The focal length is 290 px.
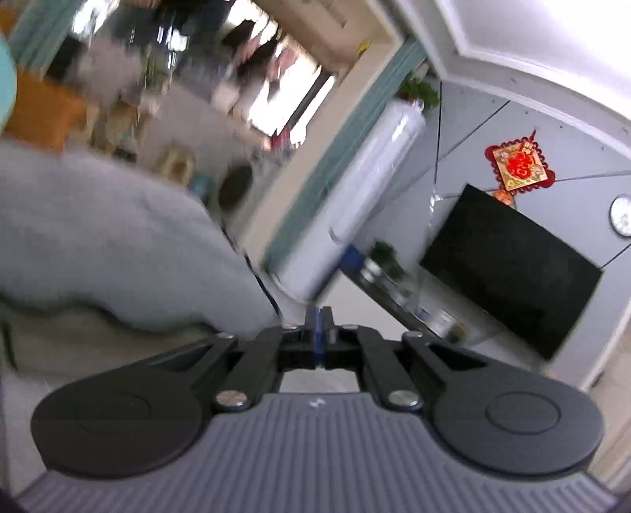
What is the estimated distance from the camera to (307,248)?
2.58 meters

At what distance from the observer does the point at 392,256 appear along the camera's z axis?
96.31 inches

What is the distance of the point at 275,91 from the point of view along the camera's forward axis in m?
3.41

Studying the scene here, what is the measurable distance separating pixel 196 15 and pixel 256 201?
2493 millimetres

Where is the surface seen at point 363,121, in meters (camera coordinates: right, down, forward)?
(0.442, -1.188, 2.584)

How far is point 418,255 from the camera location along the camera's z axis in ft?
7.77

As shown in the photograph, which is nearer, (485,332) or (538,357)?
(538,357)

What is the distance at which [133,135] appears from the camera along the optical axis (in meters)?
2.51

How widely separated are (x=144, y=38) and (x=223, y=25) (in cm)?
100.4

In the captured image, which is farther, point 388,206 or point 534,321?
point 388,206

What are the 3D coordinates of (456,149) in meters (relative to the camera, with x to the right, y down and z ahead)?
(1.285, -0.890, 2.367)

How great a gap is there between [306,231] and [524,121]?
2272mm

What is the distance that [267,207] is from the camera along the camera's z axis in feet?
9.76

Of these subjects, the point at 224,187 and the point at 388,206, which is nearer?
the point at 388,206

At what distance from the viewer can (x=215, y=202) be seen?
3.48 meters

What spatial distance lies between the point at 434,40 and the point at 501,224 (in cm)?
192.0

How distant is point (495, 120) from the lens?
214.2 cm

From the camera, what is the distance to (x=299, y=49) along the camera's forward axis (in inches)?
131.13

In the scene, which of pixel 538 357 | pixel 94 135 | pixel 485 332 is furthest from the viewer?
pixel 94 135

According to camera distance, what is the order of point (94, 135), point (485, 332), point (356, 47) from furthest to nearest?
point (356, 47) > point (94, 135) > point (485, 332)

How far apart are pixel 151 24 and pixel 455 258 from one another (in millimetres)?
3832

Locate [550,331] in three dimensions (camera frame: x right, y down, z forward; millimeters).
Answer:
(1540, 558, 1412)

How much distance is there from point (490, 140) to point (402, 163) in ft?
2.85
